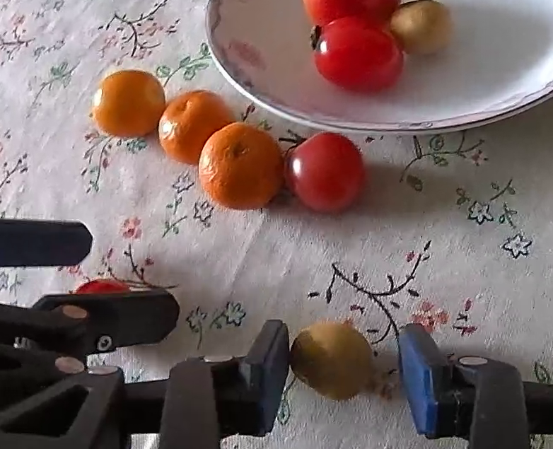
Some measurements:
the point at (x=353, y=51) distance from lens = 0.192 meters
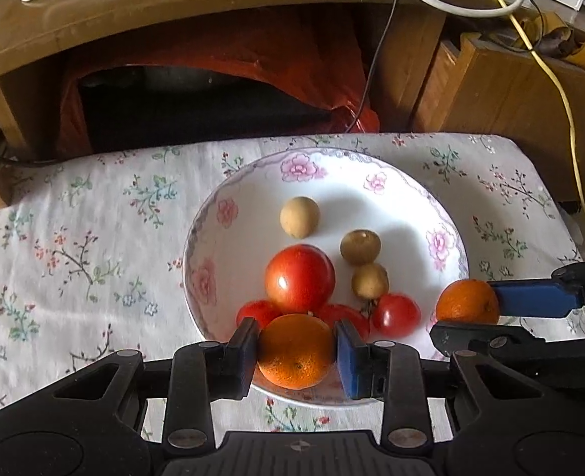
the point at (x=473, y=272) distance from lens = 0.259 meters
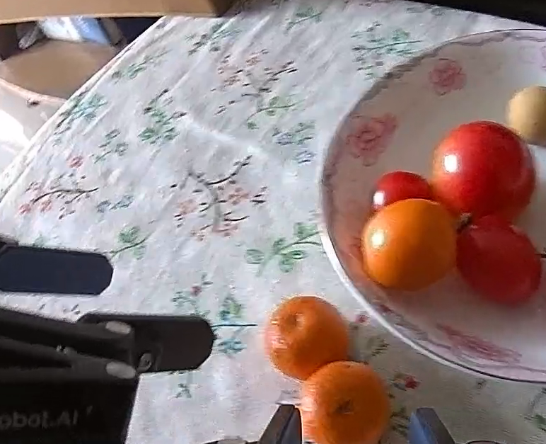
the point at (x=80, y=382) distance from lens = 0.099 meters
